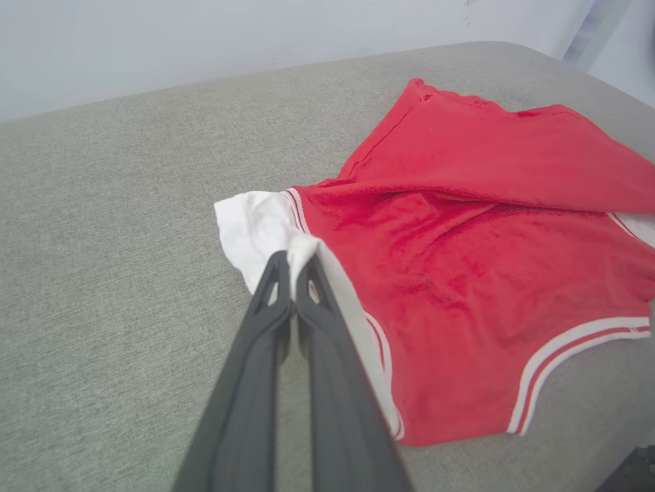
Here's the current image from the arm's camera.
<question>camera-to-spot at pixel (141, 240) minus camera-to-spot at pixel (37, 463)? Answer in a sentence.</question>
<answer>Relative to the spot at pixel (37, 463), the spot at pixel (141, 240) is further back by 76 millimeters.</answer>
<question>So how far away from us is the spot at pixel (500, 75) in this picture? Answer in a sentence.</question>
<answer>The spot at pixel (500, 75) lies at roughly 461 millimeters from the camera.</answer>
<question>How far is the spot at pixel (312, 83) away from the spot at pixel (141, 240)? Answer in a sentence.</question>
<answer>The distance from the spot at pixel (312, 83) to the spot at pixel (141, 240) is 285 millimeters.</answer>
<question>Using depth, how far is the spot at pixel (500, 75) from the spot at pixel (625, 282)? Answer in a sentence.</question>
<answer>A string stretched from the spot at pixel (500, 75) to the spot at pixel (625, 282) would measure 338 millimeters.</answer>
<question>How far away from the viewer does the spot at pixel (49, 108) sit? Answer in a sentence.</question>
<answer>From the look of it, the spot at pixel (49, 108) is 465 millimeters from the camera.</answer>
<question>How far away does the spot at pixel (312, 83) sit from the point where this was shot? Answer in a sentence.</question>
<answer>The spot at pixel (312, 83) lies at roughly 401 millimeters from the camera.</answer>
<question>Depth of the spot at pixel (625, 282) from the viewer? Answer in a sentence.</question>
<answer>The distance from the camera to the spot at pixel (625, 282) is 251 millimeters.</answer>
